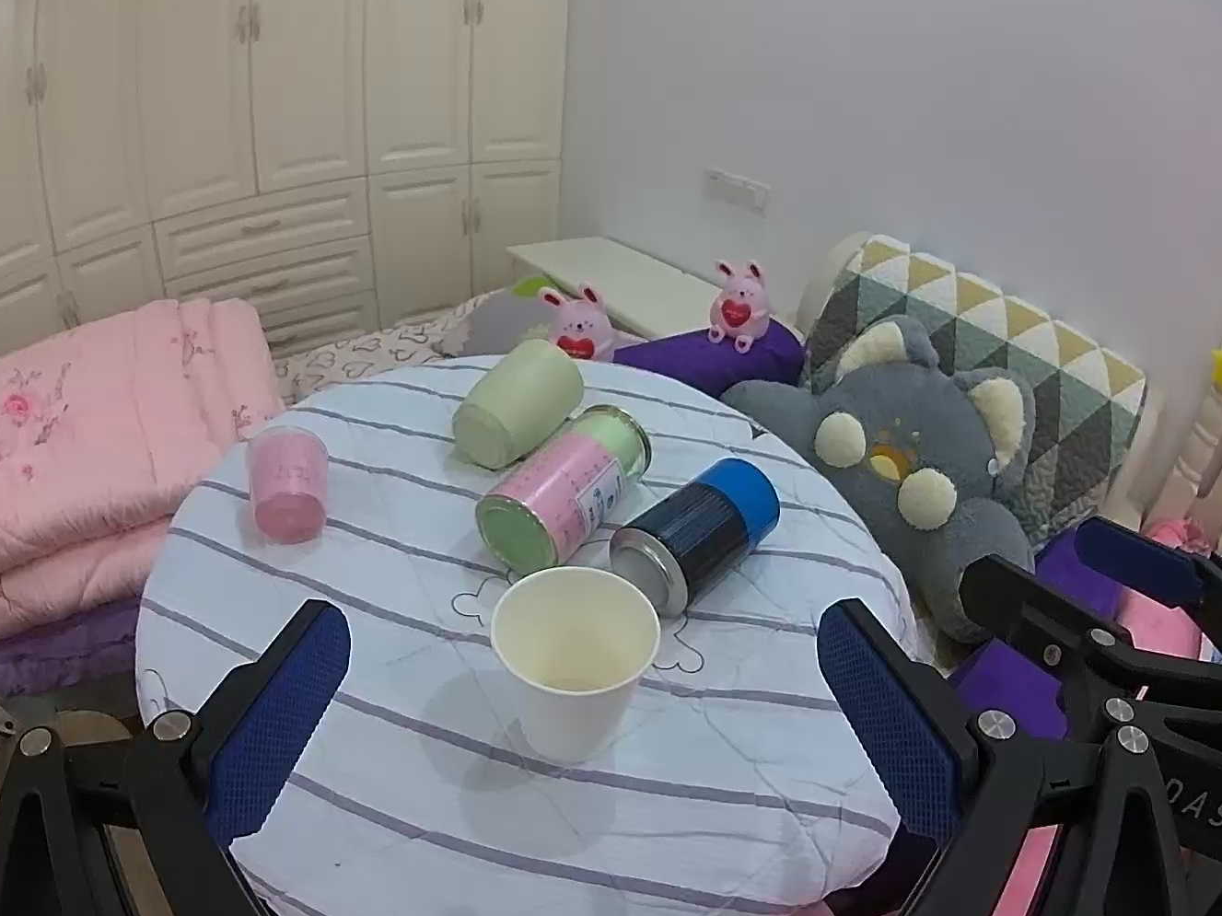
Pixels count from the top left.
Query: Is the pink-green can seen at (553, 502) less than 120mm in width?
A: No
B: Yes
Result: B
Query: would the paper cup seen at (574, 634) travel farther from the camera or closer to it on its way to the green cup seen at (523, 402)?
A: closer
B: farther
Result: B
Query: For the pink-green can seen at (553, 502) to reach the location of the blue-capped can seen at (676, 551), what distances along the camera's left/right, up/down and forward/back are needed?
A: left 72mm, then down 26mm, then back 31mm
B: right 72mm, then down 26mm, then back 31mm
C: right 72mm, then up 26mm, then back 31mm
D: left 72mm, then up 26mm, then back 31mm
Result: B
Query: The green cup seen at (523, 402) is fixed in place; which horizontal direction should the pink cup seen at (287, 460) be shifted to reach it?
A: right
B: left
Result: A
